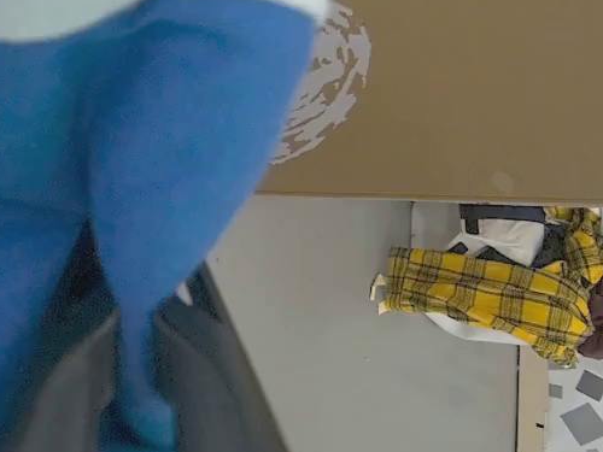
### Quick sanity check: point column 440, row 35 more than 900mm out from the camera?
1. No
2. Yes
1.

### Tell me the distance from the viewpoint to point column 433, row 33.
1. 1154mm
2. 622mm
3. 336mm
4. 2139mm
2.

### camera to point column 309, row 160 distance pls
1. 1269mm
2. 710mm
2.

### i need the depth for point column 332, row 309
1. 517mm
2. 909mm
2.

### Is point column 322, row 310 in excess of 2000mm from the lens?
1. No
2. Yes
1.

